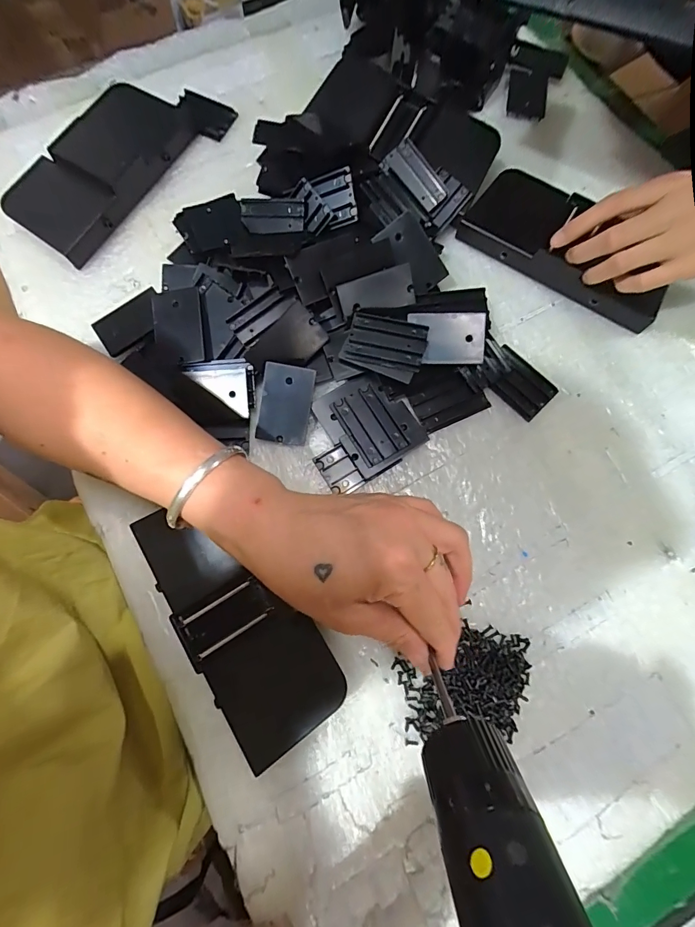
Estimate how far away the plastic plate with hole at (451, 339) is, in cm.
29.2
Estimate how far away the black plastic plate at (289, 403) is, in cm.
28.9
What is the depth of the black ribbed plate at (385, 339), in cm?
28.7
